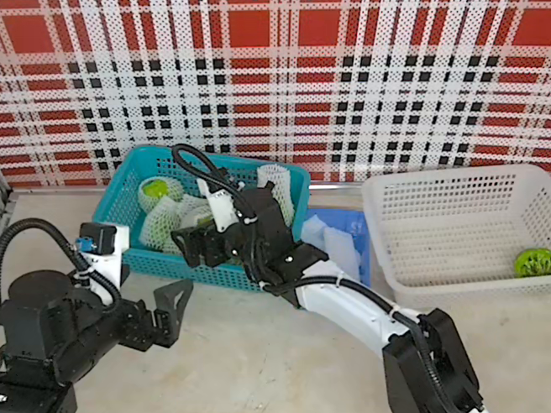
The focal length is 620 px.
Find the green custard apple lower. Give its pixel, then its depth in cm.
(530, 262), 103.1 cm
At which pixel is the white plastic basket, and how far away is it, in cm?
(459, 232), 115.0 cm
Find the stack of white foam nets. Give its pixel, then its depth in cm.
(337, 244), 109.9 cm
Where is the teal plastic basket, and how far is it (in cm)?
(123, 170), 113.8 cm
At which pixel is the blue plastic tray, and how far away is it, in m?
(348, 220), 1.135 m
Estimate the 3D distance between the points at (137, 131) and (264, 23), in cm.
33.6
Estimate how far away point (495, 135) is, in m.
1.189
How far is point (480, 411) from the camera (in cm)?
70.4
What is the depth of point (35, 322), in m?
0.545
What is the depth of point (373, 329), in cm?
71.8
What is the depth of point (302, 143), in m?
1.223
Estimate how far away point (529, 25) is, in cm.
100.7
